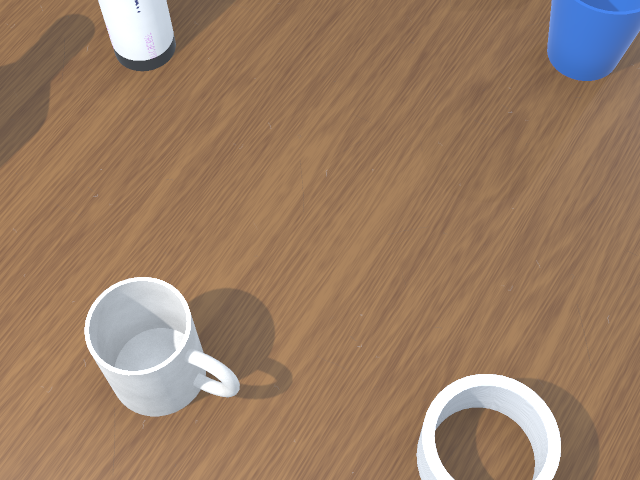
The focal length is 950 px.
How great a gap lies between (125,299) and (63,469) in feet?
0.430

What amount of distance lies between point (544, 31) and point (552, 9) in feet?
0.219

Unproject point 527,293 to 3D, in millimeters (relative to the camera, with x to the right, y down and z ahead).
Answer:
(162, 42, 742)

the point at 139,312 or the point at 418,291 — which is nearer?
the point at 139,312

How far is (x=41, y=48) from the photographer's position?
0.864 m

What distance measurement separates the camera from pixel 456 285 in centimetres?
74.7

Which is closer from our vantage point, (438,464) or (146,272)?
(438,464)

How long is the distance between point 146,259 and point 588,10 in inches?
15.81

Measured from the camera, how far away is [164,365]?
0.626 m

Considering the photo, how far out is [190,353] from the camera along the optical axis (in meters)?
0.641

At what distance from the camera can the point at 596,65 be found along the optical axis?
32.06 inches

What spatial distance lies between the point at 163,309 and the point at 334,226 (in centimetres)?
16.0

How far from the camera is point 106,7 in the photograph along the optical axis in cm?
78.5

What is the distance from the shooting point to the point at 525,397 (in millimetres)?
653

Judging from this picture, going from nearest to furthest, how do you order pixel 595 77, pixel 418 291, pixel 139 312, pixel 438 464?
pixel 438 464
pixel 139 312
pixel 418 291
pixel 595 77

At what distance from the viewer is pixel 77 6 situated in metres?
0.887

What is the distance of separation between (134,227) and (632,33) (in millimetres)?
437

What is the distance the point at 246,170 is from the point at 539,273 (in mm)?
254

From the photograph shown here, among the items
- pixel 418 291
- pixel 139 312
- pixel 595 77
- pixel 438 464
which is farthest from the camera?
pixel 595 77

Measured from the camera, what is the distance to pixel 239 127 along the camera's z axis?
0.820 meters

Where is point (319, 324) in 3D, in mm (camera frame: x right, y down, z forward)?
(0, 65, 732)

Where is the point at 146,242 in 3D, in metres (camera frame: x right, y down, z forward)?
(-0.140, 0.002, 0.768)

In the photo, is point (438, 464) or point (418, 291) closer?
point (438, 464)
